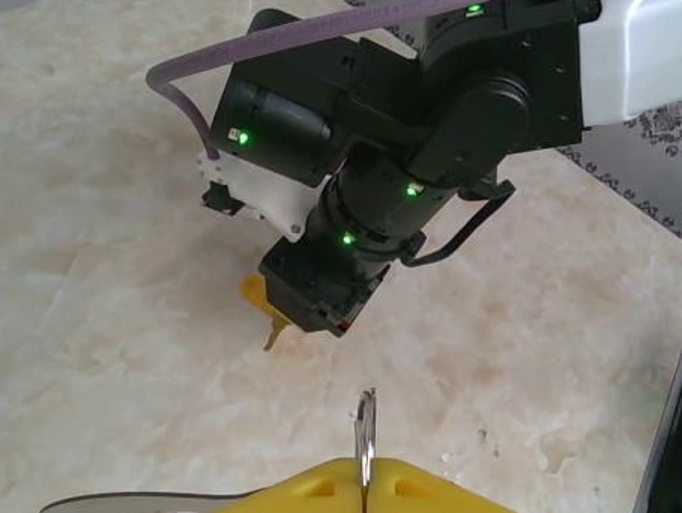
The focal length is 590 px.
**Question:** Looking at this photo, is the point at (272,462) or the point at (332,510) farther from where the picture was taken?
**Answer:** the point at (272,462)

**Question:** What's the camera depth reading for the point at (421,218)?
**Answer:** 30.4 cm

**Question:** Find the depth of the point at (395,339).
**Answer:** 47.6 cm

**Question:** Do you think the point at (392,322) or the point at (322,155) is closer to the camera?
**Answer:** the point at (322,155)

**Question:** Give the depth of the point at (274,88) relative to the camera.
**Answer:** 26.5 cm

